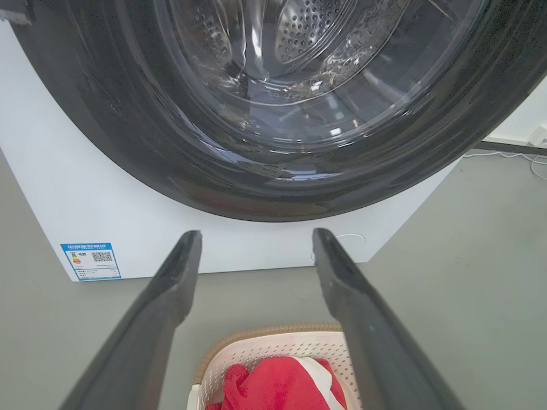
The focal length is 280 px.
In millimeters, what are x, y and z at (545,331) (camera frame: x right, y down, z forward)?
(600, 281, 608)

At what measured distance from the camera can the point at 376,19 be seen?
0.953 feet

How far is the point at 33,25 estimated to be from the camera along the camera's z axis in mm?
168

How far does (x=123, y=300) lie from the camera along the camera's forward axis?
1.459ft

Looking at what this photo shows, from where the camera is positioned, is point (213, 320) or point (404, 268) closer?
point (213, 320)

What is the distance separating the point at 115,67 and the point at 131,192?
0.510 feet

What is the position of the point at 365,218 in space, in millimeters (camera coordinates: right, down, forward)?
(157, 24, 484)

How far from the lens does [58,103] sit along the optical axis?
213mm

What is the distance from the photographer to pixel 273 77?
303mm

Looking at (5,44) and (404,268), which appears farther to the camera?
(404,268)

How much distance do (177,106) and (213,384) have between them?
1.131 feet

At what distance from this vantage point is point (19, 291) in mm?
425

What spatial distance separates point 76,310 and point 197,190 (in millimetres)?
317

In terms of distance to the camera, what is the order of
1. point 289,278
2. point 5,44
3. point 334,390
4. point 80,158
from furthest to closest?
1. point 289,278
2. point 334,390
3. point 80,158
4. point 5,44

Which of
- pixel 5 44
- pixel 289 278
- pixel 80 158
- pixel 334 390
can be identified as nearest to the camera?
pixel 5 44

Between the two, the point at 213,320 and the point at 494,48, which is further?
the point at 213,320

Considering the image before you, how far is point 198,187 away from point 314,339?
276mm

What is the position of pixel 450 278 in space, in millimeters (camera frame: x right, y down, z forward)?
(412, 172, 656)

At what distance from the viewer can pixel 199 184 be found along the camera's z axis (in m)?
0.31

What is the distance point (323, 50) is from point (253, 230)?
262 mm

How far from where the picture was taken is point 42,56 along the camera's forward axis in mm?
183

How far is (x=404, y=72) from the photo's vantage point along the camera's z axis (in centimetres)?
31.5

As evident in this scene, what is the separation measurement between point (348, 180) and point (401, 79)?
0.434ft
